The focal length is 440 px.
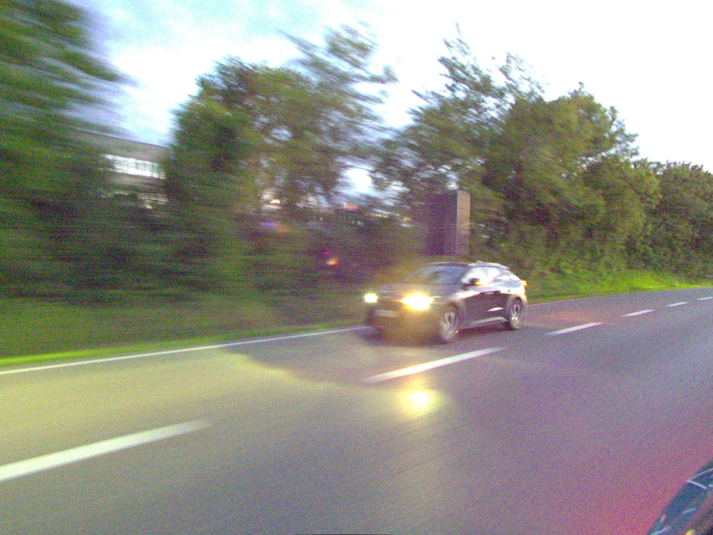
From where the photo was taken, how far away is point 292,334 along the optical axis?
959 centimetres

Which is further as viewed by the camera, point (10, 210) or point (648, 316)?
point (648, 316)

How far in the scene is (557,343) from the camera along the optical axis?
28.9ft

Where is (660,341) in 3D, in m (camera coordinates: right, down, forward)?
(6.11, 1.43, 9.08)

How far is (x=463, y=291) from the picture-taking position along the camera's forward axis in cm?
915

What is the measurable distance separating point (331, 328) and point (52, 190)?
8.40 m

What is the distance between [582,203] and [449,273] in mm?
22887

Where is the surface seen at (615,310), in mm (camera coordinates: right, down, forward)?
(8880, 1441, 15437)

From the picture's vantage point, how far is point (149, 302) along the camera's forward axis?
11.3 metres

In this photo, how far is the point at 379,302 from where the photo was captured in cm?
956

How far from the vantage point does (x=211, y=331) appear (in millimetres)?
10783

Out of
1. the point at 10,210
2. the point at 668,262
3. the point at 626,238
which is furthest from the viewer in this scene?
the point at 668,262

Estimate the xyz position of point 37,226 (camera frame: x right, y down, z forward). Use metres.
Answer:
(-8.39, -1.03, 11.40)

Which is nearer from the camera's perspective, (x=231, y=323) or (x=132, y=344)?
(x=132, y=344)

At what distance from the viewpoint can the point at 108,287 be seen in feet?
36.8

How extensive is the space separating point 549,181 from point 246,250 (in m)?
17.5

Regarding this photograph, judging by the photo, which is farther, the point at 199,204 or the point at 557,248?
the point at 557,248

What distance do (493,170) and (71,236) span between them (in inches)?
953

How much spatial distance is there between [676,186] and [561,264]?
2767 cm

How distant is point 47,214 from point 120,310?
479cm

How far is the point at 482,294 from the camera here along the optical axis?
31.5 feet

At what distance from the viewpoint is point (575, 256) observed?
107 ft

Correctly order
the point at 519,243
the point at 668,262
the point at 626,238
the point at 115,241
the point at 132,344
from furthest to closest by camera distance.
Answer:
the point at 668,262, the point at 626,238, the point at 519,243, the point at 115,241, the point at 132,344
